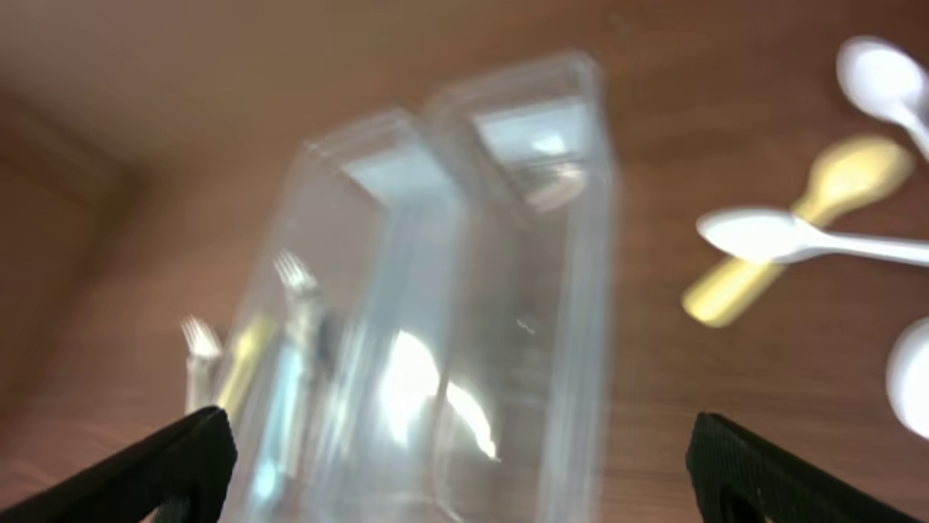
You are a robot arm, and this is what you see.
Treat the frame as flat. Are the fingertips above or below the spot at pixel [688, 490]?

above

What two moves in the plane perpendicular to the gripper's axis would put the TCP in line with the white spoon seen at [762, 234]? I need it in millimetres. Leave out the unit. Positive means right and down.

189, 37

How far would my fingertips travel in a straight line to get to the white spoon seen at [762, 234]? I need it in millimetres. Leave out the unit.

281

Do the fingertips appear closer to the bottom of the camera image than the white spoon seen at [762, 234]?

yes

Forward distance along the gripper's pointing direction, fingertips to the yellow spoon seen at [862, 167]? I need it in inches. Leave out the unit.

8.4

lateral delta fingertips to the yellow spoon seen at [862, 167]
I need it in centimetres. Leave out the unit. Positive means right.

24.5

